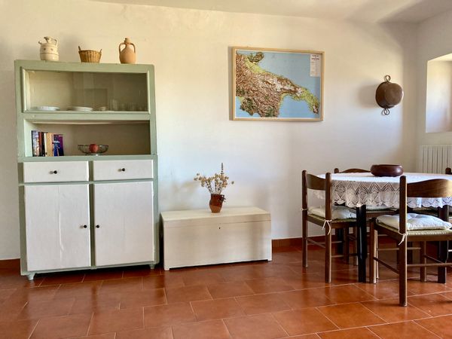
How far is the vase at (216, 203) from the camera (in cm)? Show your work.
Endpoints: (216, 193), (216, 213)
Real size ≈ 18.6 cm
Size in the image = 213 - 193 = 20 px
Focal length ≈ 370 px
Distance from the camera = focal length * real size / size in the image = 370 * 18.6 / 20 = 344.1 cm
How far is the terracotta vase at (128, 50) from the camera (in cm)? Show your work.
Endpoints: (127, 37), (127, 64)
Real size ≈ 22.7 cm
Size in the image = 64 - 37 = 27 px
Distance from the camera = focal length * real size / size in the image = 370 * 22.7 / 27 = 311.1 cm
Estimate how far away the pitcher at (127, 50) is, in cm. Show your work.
Endpoints: (127, 37), (127, 64)
Real size ≈ 22.7 cm
Size in the image = 64 - 37 = 27 px
Distance from the camera = focal length * real size / size in the image = 370 * 22.7 / 27 = 311.1 cm
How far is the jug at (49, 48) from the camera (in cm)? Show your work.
Endpoints: (48, 36), (48, 61)
Real size ≈ 20.1 cm
Size in the image = 61 - 36 = 25 px
Distance from the camera = focal length * real size / size in the image = 370 * 20.1 / 25 = 297.5 cm
